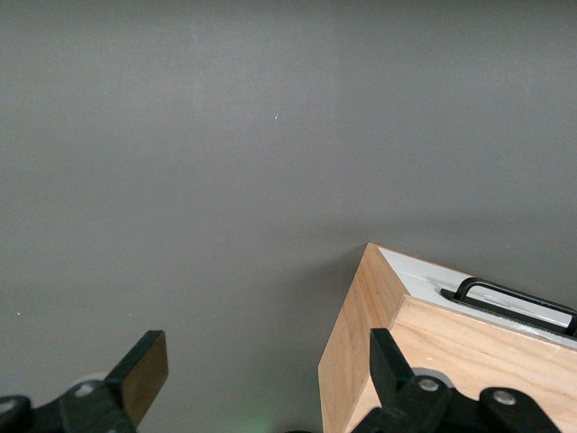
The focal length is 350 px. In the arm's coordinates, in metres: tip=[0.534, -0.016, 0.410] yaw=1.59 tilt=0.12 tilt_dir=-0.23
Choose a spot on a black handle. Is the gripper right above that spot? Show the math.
Black handle: at (460, 297)
Where the gripper would land: (292, 206)
Gap right in the image ≈ 0.210 m
Gap up in the image ≈ -0.091 m
Image right, in the arm's axes = (cos(yaw), sin(yaw)) = (cos(1.59), sin(1.59)) = (-0.019, 1.000)
Image up, in the arm's axes = (-sin(yaw), cos(yaw)) = (-1.000, -0.019)
Move = gap right × image right + gap up × image up = 0.210 × (-0.019, 1.000) + (-0.091) × (-1.000, -0.019) = (0.087, 0.212) m
Target = tip + move = (0.534, -0.016) + (0.087, 0.212) = (0.621, 0.196) m
Distance to move = √(0.087² + 0.212²) = 0.229 m
Lined up (within 0.02 m)? 0.229 ≥ 0.02, so no
